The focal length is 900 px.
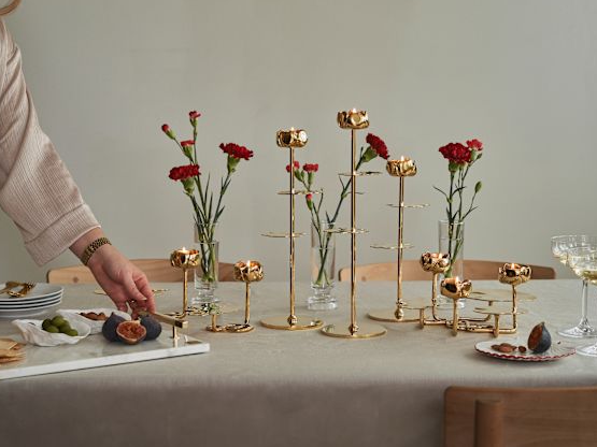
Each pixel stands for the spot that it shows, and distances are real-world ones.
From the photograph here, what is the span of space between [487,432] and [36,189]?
1.17 metres

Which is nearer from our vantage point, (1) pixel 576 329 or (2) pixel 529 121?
(1) pixel 576 329

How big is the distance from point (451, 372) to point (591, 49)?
2.14 m

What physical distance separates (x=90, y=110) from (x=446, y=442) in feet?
7.24

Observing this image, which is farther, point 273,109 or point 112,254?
point 273,109

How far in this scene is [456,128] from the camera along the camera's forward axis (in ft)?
10.7

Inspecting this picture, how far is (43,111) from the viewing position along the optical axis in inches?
125

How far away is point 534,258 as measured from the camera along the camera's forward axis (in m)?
3.35

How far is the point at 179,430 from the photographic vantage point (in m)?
1.42

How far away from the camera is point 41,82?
3166 millimetres

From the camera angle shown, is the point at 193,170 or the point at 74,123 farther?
the point at 74,123

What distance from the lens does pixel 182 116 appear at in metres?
3.21

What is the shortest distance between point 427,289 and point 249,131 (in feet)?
4.02

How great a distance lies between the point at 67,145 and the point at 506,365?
2.12m

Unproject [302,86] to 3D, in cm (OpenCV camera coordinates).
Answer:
(2, -49, 321)

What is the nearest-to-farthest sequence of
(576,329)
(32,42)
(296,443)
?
1. (296,443)
2. (576,329)
3. (32,42)

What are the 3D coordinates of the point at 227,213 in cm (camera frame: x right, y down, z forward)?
(-26, -4, 328)

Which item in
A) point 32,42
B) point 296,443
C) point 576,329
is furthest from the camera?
point 32,42

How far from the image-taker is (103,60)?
3174 millimetres

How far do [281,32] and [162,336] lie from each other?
1.79 m

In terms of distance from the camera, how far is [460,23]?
3.21m

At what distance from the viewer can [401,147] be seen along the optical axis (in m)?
3.26

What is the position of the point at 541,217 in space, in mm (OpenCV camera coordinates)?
(893, -22, 3322)
